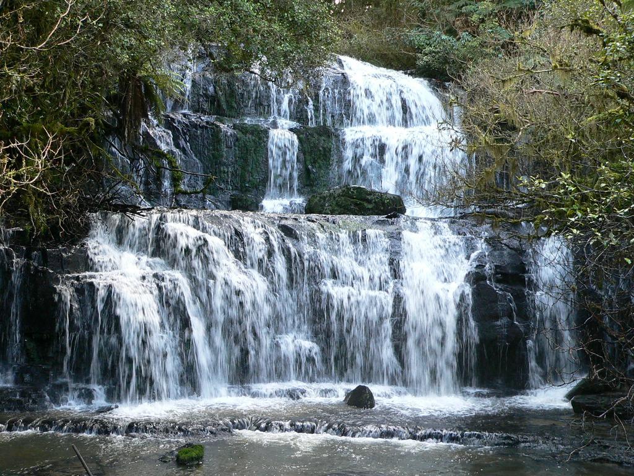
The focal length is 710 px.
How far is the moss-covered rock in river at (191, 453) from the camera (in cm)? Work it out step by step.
Endpoints: (175, 455), (204, 455)
True size ≈ 35.4 cm
Size in the image = 204 − 175 = 29 px
Distance = focal length × true size ÷ size in the image = 710 × 35.4 ÷ 29 = 866.7 cm
